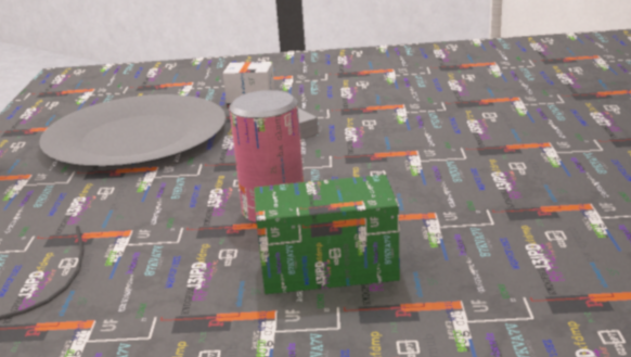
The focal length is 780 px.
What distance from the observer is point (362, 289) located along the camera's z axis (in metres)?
0.671

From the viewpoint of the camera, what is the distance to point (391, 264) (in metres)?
0.670

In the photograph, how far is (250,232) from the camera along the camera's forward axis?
77.3 cm

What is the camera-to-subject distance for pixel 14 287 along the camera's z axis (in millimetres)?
710

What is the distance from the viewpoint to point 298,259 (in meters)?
0.660

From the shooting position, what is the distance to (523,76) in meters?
1.132

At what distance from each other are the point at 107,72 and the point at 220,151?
41.9cm

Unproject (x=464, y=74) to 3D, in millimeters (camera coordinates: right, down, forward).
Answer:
(218, -152, 1157)

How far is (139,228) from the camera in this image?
31.32 inches

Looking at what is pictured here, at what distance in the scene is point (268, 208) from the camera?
0.655 meters

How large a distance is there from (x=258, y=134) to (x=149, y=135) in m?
0.322

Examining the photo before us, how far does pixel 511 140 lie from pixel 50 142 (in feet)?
1.868

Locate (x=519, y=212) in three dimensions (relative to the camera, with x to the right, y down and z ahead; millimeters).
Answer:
(202, 33, 776)

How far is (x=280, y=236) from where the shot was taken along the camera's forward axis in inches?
25.53

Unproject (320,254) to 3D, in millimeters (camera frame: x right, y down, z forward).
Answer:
(4, 64, 660)

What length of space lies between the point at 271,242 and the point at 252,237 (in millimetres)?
117
